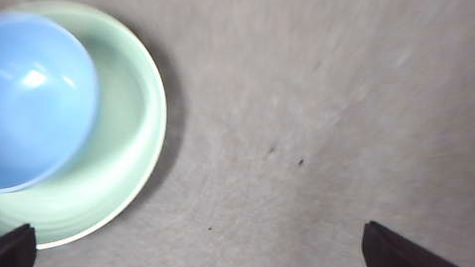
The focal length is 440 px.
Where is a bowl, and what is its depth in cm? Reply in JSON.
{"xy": [5, 104], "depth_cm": 36.4}
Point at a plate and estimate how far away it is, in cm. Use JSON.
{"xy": [88, 193], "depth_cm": 34.9}
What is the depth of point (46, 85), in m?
0.36
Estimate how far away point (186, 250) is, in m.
0.34
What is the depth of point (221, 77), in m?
0.37
